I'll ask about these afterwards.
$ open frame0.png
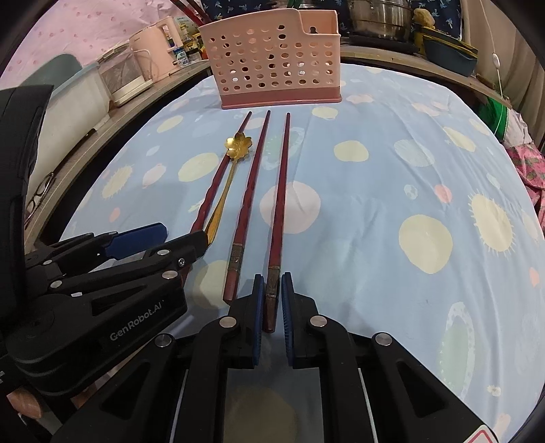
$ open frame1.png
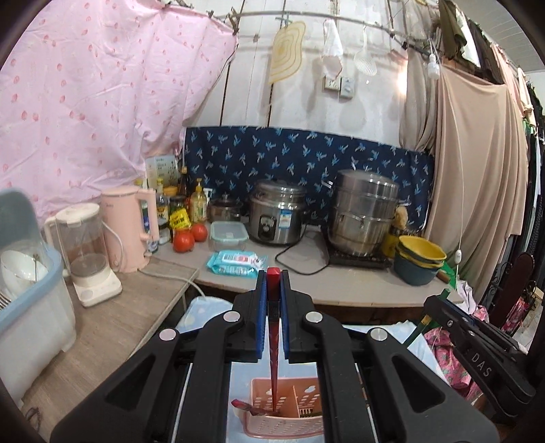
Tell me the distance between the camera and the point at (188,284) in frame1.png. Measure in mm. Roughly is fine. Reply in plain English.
Approximately 553 mm.
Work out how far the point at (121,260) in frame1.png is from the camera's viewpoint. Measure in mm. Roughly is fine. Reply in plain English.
455 mm.
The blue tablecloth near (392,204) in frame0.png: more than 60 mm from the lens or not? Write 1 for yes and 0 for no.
1
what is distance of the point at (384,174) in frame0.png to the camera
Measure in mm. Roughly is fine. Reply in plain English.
The camera is 161 mm from the point at (384,174) in frame0.png.
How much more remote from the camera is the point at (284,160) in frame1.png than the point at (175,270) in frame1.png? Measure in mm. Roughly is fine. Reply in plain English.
About 474 mm.
